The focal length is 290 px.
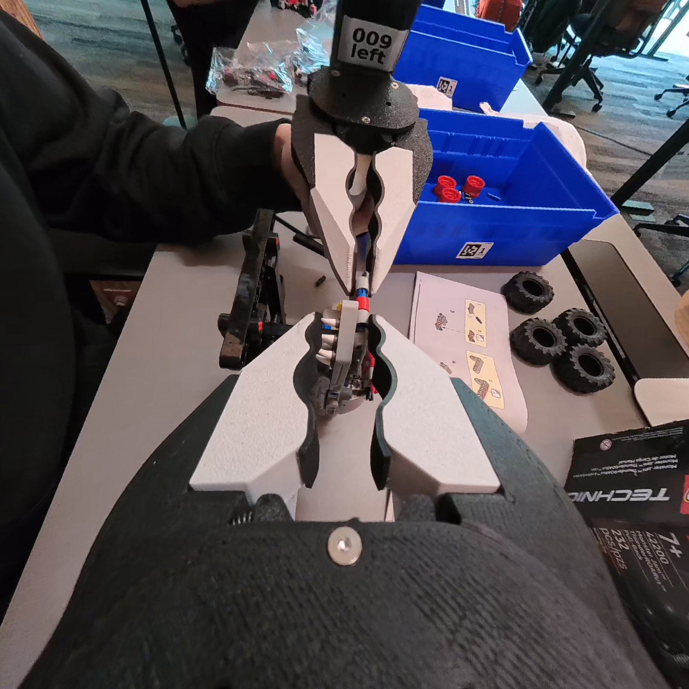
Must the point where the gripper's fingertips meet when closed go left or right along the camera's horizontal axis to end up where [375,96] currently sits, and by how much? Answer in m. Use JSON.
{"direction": "right", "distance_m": 0.020}

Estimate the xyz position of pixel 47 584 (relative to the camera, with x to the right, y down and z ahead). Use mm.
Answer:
(-205, 166, 200)

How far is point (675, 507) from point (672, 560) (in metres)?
0.032

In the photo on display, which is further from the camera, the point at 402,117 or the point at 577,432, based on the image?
the point at 577,432

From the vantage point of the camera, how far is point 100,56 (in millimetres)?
2008

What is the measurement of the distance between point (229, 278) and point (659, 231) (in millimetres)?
2759

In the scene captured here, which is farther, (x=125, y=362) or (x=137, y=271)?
(x=137, y=271)

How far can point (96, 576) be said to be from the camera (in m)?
0.049

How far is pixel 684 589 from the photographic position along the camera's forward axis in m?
0.177

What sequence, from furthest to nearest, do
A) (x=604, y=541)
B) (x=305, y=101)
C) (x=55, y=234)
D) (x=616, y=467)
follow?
(x=55, y=234), (x=616, y=467), (x=604, y=541), (x=305, y=101)

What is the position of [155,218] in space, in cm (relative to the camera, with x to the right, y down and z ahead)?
(-20.3, -13.6, 31.1)

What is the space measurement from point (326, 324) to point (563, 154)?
489 millimetres

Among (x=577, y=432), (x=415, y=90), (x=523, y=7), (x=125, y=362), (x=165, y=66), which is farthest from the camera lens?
(x=523, y=7)

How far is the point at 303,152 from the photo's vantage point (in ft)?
0.563

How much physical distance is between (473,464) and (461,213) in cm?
32.1

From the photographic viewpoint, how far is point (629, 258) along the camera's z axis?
475mm

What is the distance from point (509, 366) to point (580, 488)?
13.0cm

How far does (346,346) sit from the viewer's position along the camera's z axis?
0.138m

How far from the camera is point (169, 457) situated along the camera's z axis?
68 mm

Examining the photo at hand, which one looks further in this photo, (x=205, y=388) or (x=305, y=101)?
(x=205, y=388)

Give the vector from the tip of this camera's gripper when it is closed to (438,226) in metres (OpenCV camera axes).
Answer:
(0.109, -0.122, 0.184)

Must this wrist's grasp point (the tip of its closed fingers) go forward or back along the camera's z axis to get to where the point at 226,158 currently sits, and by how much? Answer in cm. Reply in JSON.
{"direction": "forward", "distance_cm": 12.4}

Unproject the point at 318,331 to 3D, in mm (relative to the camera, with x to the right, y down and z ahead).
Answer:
(-12, -6, 130)

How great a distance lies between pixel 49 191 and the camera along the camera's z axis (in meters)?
0.278

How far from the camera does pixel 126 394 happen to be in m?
0.267

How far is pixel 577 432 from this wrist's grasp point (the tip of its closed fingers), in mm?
316

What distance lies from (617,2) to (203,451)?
381.5cm
